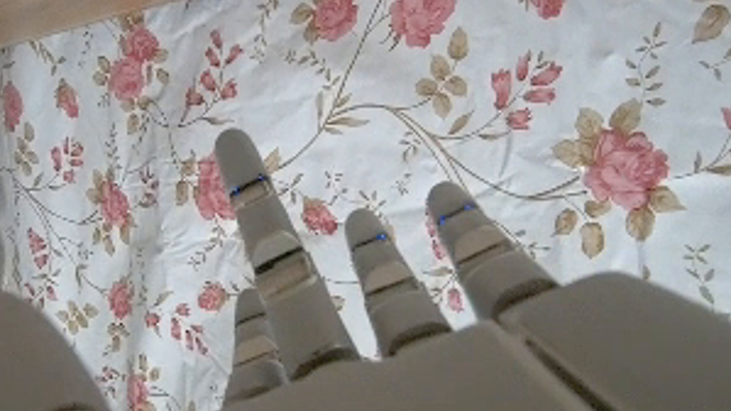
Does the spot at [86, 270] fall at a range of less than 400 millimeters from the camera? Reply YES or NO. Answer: NO
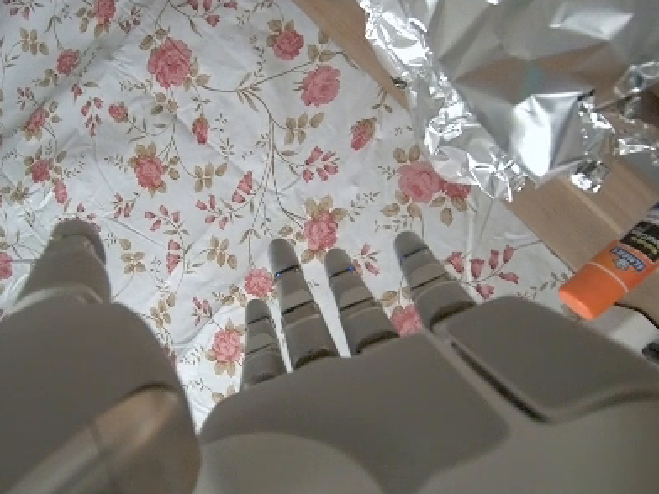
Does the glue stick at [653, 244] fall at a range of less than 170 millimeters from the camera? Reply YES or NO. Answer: NO
